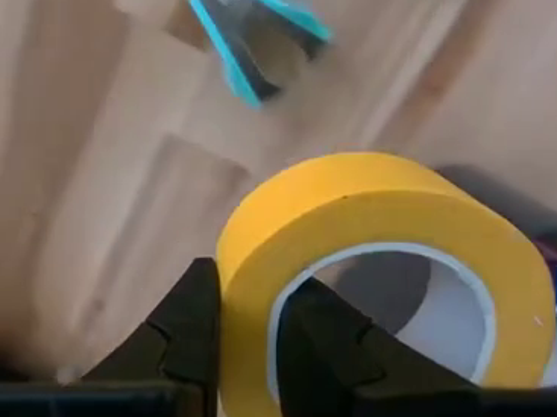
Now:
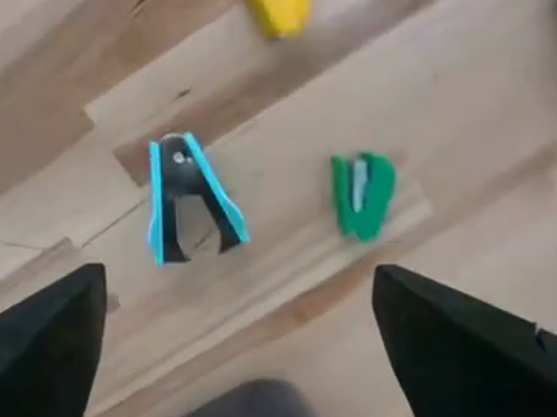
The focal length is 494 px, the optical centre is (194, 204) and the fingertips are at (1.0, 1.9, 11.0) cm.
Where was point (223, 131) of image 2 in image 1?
out of view
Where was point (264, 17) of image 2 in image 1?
out of view
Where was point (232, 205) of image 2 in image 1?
[299, 11]
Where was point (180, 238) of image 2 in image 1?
[265, 73]
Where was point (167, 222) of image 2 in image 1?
[245, 64]
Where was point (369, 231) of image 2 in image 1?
out of view
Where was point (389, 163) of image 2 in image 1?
out of view
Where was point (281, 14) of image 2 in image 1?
out of view
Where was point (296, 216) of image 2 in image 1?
out of view
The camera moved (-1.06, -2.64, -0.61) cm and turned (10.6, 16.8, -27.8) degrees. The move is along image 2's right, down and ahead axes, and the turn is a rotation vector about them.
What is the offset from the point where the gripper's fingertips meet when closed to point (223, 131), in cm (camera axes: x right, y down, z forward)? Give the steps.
In image 1: out of view, so can't triangulate
Estimated depth: about 22.1 cm
Right of the camera = (x - centre x) * depth / focal length = (223 - 194) * 22.1 / 494 = 1.3 cm
Down from the camera = (y - centre y) * depth / focal length = (131 - 204) * 22.1 / 494 = -3.3 cm
From the fingertips = (right, down, depth) - fingertips = (1.3, -3.3, 22.1) - (1.0, 1.9, 11.0) = (0.3, -5.2, 11.1) cm
Is that point where the fingertips would close? no
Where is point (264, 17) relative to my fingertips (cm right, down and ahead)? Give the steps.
In image 1: out of view, so can't triangulate
Estimated depth: about 19.9 cm
Right of the camera = (x - centre x) * depth / focal length = (264 - 194) * 19.9 / 494 = 2.8 cm
Down from the camera = (y - centre y) * depth / focal length = (17 - 204) * 19.9 / 494 = -7.5 cm
From the fingertips = (right, down, depth) - fingertips = (2.8, -7.5, 19.9) - (1.0, 1.9, 11.0) = (1.8, -9.4, 8.9) cm
Is that point where the fingertips would close? no
